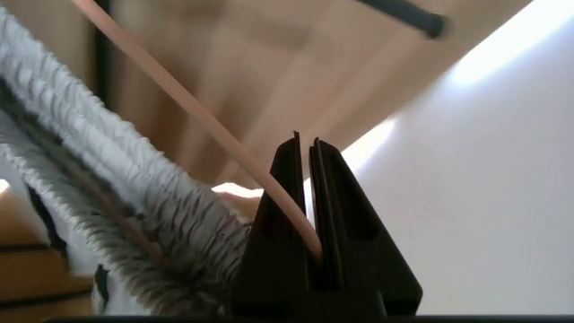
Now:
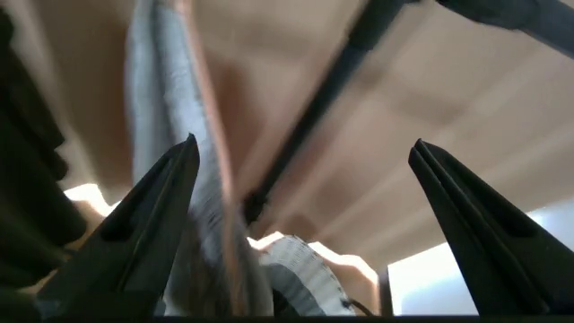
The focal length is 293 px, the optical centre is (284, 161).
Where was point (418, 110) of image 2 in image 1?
[273, 36]
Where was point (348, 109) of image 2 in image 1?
[204, 40]
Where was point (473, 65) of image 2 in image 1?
out of view
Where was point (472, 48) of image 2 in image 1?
out of view
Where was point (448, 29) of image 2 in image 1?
out of view
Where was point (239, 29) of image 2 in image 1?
out of view
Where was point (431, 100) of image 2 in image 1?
[281, 24]
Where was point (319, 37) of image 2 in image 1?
out of view
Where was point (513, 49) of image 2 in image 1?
out of view
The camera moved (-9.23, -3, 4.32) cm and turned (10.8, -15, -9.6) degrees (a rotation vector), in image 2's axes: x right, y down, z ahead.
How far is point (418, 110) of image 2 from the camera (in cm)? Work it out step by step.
Same point in image 1: (273, 36)
Lens distortion: small
Without the rotation = (273, 36) rotated by (-10.8, 15, 9.6) degrees = (365, 100)
Disparity in x = 365 − 418 = -53 px
Pixels from centre = 365 − 284 = 81 px
Depth = (focal length × move right − pixels from centre × move ahead) / disparity = (293 × (-9.23) − 81 × 4.32) / (-53) = (-2704.39 − 349.92) / (-53) = -3054.31 / (-53) = 57.6 cm
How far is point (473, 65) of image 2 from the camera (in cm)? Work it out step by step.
Same point in image 1: out of view, so can't triangulate
Depth ≈ 46.8 cm
